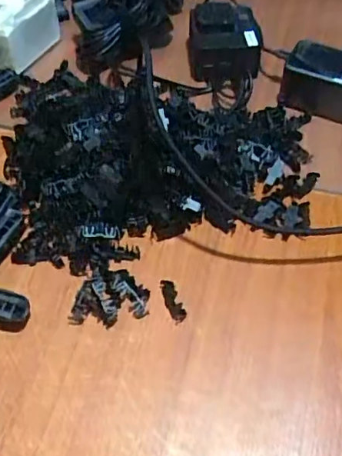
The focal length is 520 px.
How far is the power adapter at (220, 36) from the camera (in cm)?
57.4
